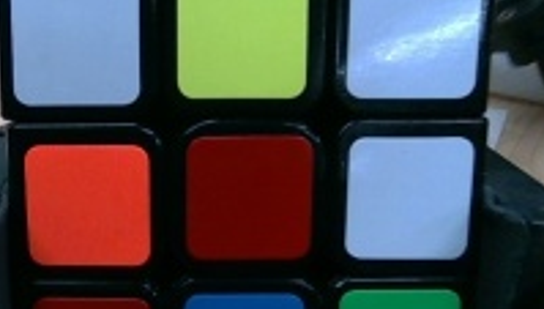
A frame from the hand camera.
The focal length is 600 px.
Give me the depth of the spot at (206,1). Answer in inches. 2.8in, roughly.
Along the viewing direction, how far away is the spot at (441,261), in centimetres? 8.1cm, roughly.
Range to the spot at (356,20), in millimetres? The spot at (356,20) sits about 75mm away.
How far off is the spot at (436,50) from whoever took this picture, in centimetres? Somewhere near 7.7cm.
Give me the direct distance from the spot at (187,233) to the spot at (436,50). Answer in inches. 1.5in or so.
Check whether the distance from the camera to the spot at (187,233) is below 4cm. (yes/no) No.
